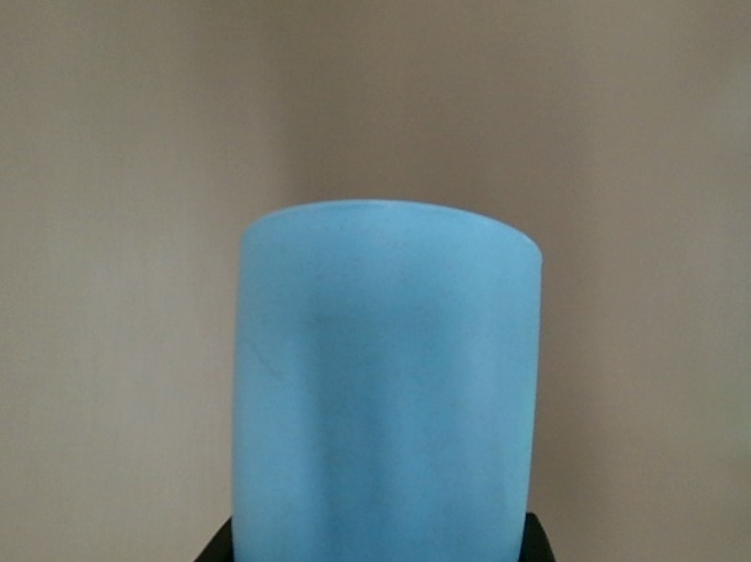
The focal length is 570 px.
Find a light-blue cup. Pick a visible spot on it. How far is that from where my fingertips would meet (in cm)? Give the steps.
Where the fingertips would meet: at (384, 534), depth: about 16.4 cm
Light-blue cup: at (388, 343), depth: about 10.6 cm
Forward = object depth - fingertip depth = 10.6 - 16.4 = -5.8 cm
Right of the fingertips: about 0.4 cm
Down from the fingertips: about -5.8 cm
Straight-line distance = sqrt(forward^2 + right^2 + down^2) = sqrt((-5.8)^2 + 0.4^2 + (-5.8)^2) = 8.2 cm
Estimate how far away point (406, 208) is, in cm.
10.7
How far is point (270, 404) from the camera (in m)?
0.111
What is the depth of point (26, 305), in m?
0.346
